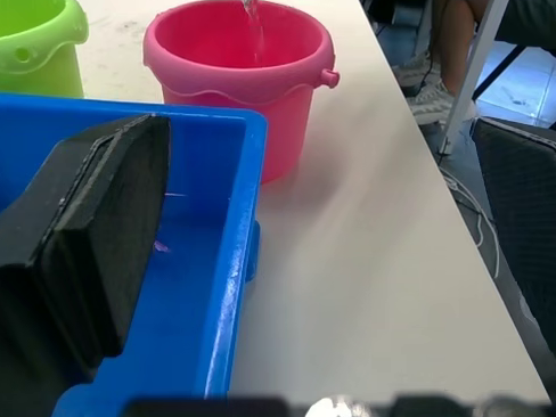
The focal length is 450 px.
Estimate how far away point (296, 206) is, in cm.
30.4
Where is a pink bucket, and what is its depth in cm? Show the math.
Location: (201, 42)
Endpoints: (175, 8), (308, 115)
Apparent size = √((308 − 175)² + (115 − 8)²) = 171 px
Real size ≈ 11.9 cm
Distance = focal length × real size / apparent size = 450 × 11.9 / 171 = 31.3 cm
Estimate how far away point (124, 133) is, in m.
0.08
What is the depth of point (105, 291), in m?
0.06
